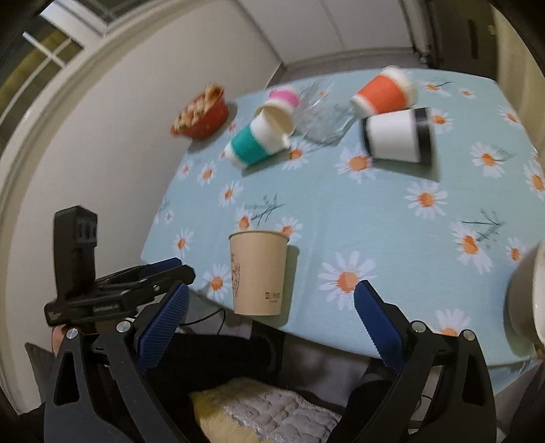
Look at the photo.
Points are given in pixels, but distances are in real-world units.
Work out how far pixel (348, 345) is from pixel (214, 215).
Close to 29.0 cm.
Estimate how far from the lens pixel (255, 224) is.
30.4 cm or so.
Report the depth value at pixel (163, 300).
8.8 cm.
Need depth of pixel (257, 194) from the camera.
The depth is 32.6 cm.
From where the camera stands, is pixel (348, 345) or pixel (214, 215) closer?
I'd say pixel (348, 345).
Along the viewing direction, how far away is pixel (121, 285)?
Maybe 13.6 cm.
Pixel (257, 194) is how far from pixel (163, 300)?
Somewhere around 25.5 cm.
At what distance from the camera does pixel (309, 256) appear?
Maybe 24.4 cm.
